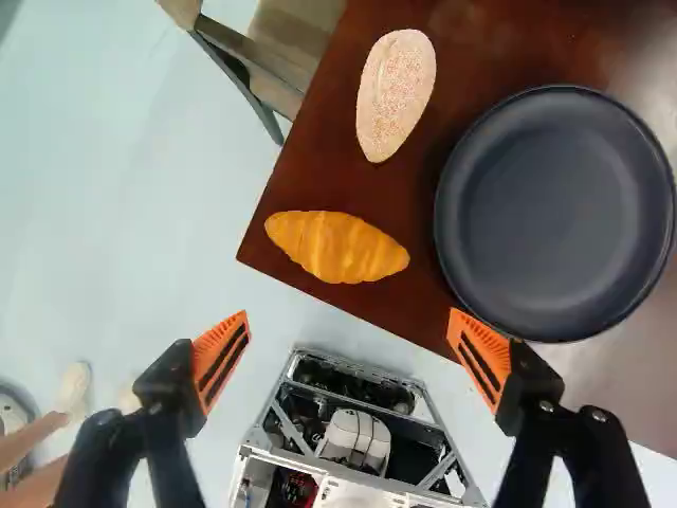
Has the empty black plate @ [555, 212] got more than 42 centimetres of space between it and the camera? No.
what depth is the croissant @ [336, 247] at 22.4 centimetres.
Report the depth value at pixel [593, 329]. 25.8 centimetres.
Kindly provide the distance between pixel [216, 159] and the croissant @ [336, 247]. 102.7 centimetres.
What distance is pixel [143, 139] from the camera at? 101.3 centimetres.
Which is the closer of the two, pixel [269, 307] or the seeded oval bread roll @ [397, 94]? The seeded oval bread roll @ [397, 94].
